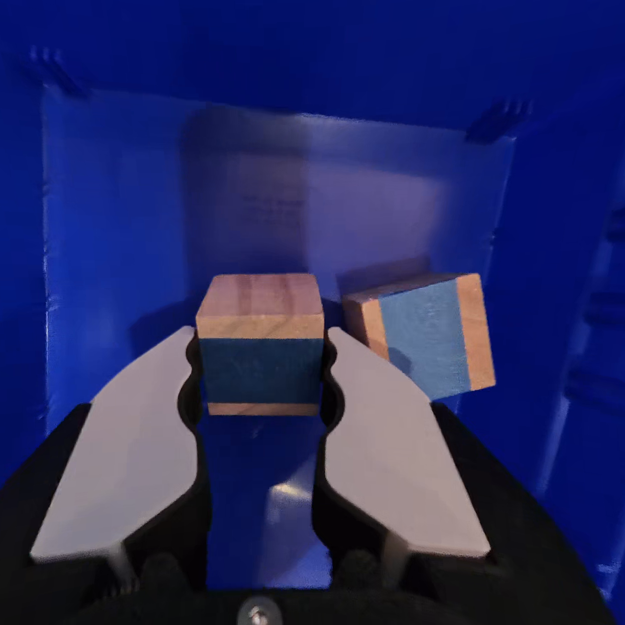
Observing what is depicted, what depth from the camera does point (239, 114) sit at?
15.4 centimetres

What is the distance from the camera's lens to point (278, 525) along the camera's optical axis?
6.81 inches

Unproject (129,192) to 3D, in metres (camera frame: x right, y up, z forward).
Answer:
(-0.074, 0.047, 0.152)

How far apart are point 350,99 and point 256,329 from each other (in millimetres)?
91

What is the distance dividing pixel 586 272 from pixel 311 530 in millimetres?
149

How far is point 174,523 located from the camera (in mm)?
63

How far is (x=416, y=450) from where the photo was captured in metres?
0.081

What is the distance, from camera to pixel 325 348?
12.5 cm

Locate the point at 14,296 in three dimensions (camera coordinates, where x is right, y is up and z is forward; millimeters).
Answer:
(-112, 5, 133)

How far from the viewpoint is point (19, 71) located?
0.132 metres

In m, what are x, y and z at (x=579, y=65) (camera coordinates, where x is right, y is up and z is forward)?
(0.073, 0.067, 0.126)

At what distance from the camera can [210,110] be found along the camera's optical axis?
0.153 metres

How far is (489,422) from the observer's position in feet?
0.513

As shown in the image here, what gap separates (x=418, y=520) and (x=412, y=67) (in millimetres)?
127

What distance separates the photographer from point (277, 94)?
0.146m
